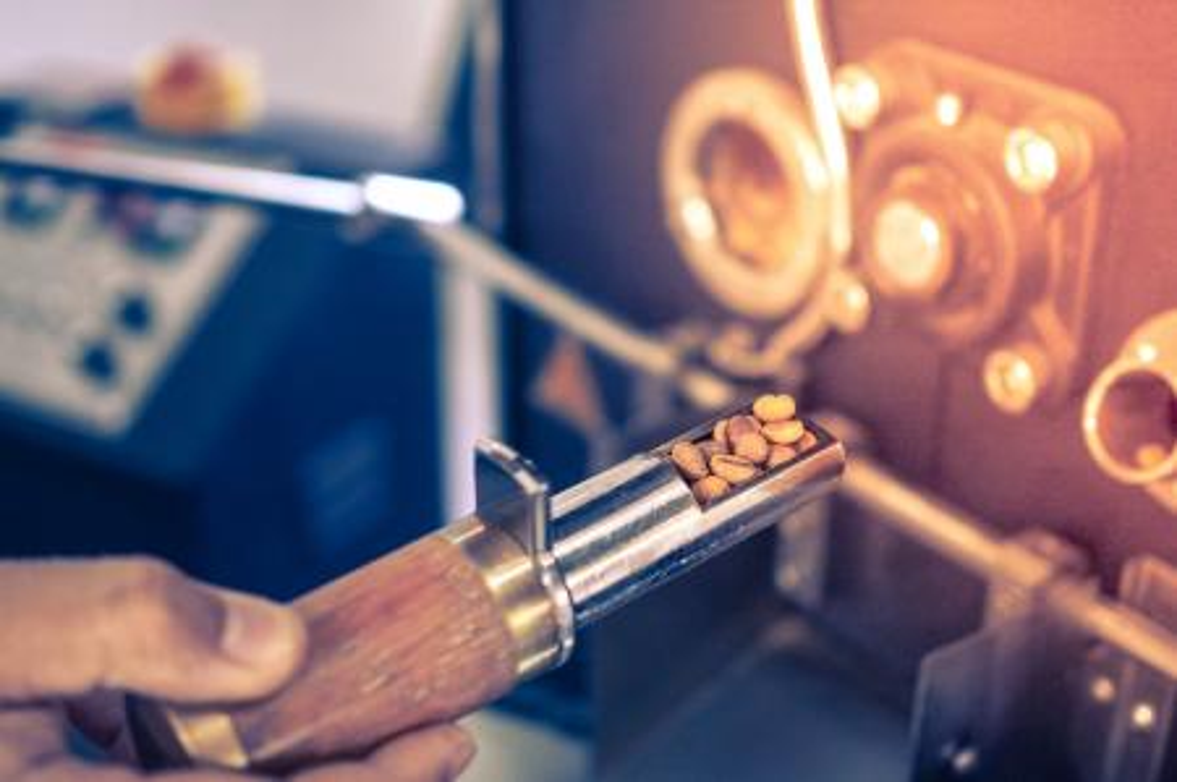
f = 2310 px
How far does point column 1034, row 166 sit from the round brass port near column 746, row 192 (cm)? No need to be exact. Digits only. 17
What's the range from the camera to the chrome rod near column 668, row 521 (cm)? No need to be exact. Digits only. 60
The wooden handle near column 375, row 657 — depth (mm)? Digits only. 592
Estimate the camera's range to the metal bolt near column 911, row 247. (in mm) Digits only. 710
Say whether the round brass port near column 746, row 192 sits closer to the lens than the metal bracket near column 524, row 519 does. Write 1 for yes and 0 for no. 0
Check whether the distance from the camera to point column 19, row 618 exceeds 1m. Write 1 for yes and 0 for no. 0
